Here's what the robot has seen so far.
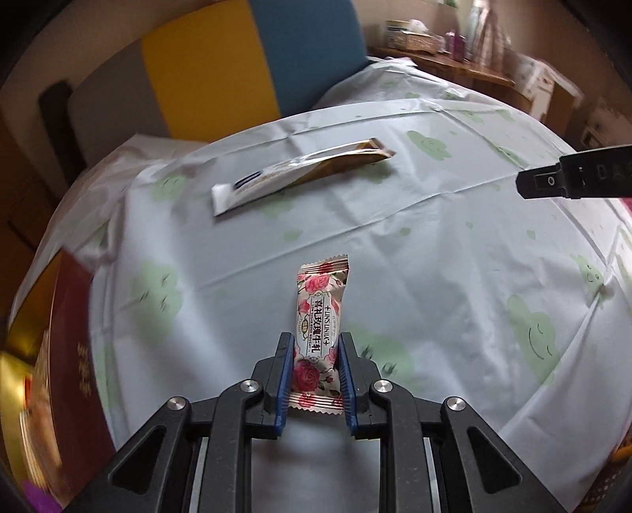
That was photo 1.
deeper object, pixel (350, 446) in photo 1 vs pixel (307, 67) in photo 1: Pixel (307, 67) in photo 1
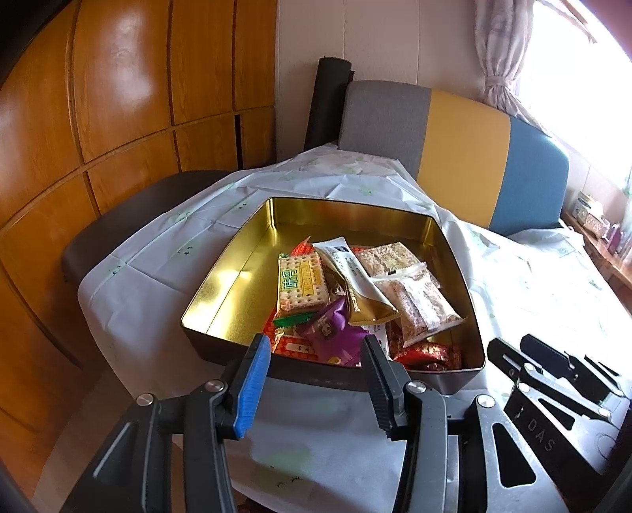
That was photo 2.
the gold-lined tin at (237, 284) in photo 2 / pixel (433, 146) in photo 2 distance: 0.947m
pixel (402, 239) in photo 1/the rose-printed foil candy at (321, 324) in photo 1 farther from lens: Pixel (402, 239) in photo 1
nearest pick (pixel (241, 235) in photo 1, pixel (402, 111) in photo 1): Pixel (241, 235) in photo 1
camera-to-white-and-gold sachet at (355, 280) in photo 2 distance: 0.237m
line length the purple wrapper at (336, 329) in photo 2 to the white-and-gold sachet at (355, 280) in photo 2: 0.067m
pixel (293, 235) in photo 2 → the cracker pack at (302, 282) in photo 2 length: 0.154m
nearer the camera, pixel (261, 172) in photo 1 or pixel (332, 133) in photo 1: Pixel (261, 172) in photo 1
